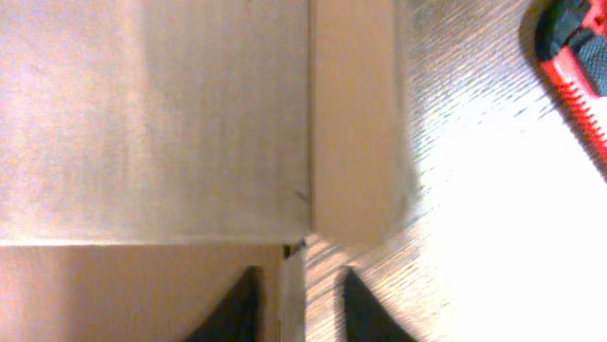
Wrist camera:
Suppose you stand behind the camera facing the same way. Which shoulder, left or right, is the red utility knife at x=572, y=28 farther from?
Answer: Left
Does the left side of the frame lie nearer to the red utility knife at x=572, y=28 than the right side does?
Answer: No
